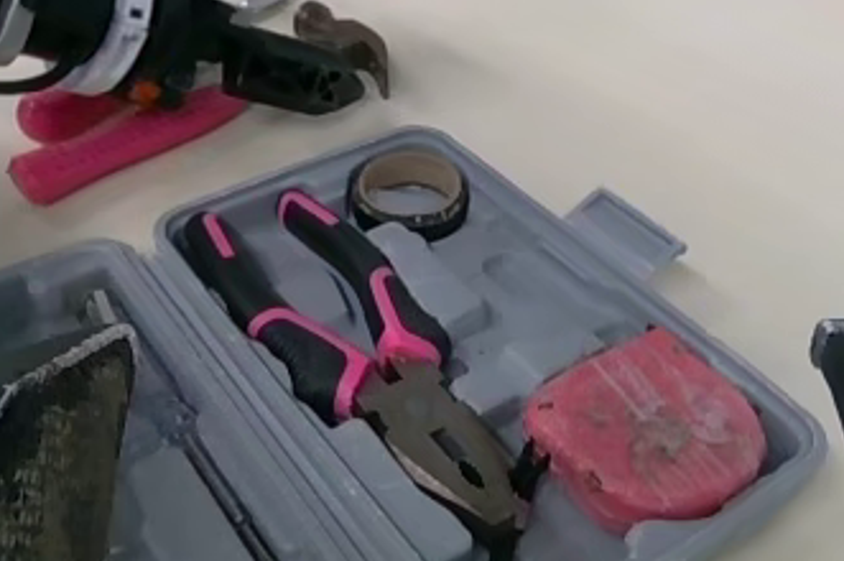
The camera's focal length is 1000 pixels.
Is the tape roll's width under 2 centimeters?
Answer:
no
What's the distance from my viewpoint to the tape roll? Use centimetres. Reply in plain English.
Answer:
Close to 36.1 centimeters.
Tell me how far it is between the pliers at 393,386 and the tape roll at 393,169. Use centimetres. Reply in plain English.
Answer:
I get 10.8 centimeters.
